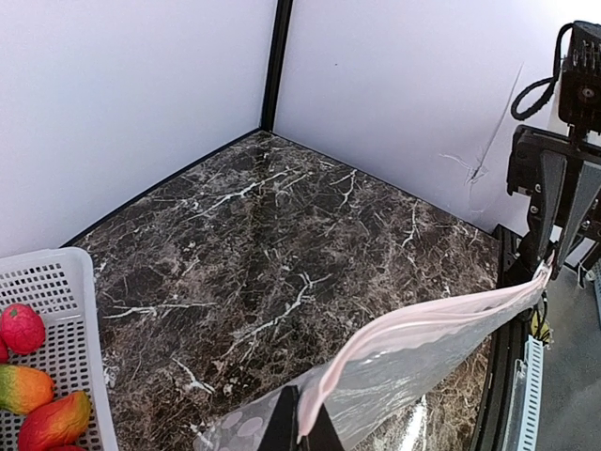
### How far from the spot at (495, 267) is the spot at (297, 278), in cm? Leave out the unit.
44.5

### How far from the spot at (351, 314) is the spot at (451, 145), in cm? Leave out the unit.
50.4

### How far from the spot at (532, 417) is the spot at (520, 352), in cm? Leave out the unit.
12.6

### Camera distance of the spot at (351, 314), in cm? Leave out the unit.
47.6

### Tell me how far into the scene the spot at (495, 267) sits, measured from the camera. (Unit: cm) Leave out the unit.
60.5

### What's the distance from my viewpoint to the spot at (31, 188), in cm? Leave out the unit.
39.1

